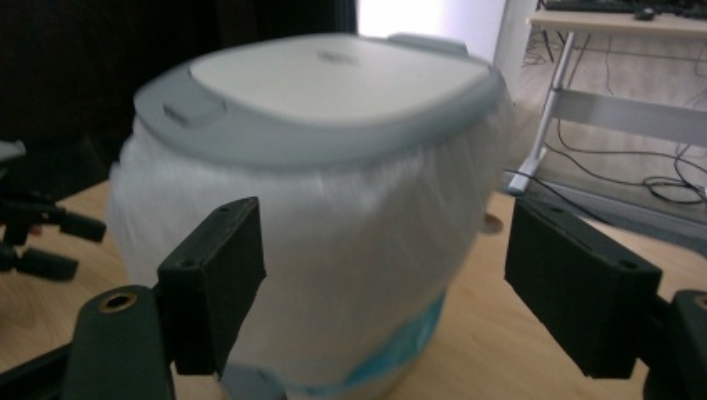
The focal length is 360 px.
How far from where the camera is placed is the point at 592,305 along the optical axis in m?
0.07

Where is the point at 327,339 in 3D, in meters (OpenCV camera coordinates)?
(-0.013, 0.073, 0.190)

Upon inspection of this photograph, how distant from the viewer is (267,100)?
172 millimetres

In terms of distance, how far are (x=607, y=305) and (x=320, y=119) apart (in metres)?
0.12

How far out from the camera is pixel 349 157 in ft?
0.47

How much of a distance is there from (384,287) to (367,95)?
95 millimetres

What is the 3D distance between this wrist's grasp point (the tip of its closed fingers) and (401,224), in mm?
48

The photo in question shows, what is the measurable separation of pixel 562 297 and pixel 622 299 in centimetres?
1.4

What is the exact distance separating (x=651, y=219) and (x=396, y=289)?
178.3cm

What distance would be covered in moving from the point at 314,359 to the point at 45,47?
1.27 meters

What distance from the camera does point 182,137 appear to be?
15.3cm

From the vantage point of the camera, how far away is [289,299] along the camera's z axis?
0.529 feet

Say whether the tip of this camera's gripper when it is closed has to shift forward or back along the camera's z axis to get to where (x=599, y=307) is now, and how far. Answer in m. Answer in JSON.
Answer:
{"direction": "back", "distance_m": 0.043}

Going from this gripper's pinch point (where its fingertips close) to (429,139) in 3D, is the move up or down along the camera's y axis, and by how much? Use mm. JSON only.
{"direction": "up", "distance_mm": 33}

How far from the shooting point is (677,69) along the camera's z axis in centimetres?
270.1

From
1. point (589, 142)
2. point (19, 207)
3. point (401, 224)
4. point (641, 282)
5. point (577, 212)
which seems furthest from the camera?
point (589, 142)

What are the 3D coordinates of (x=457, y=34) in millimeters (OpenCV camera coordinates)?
(468, -739, 1612)

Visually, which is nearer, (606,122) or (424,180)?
(424,180)

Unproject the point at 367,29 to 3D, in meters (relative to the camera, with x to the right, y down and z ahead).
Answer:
(0.072, -0.830, 1.760)

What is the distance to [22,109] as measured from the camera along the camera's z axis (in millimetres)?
1018

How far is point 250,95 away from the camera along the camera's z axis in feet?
0.58

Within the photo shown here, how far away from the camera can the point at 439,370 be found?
321 mm

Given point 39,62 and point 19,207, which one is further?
point 39,62

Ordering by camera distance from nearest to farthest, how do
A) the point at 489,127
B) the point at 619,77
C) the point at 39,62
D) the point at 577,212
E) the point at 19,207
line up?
the point at 489,127 < the point at 19,207 < the point at 39,62 < the point at 577,212 < the point at 619,77

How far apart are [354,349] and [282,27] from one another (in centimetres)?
160.8

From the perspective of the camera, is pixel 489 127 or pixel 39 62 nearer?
pixel 489 127

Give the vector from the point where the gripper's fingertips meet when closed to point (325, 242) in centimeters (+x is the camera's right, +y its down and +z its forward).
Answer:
(-1.9, 1.0, 3.1)
